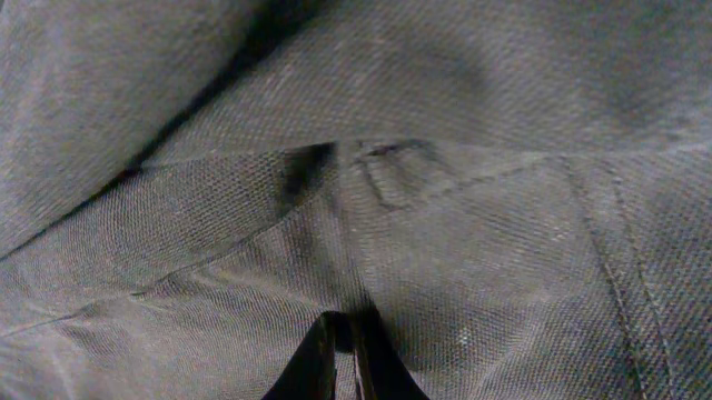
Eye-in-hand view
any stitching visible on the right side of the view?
Yes, two roughly parallel stitch lines run down the cloth there.

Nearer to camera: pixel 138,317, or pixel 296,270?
pixel 296,270

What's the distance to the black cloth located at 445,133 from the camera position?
2.6 in

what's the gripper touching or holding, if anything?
The dark tips at the bottom edge look to be on grey fabric, but it's not clear if they're gripping it.

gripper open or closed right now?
It looks closed or nearly closed, with the dark tips close together.

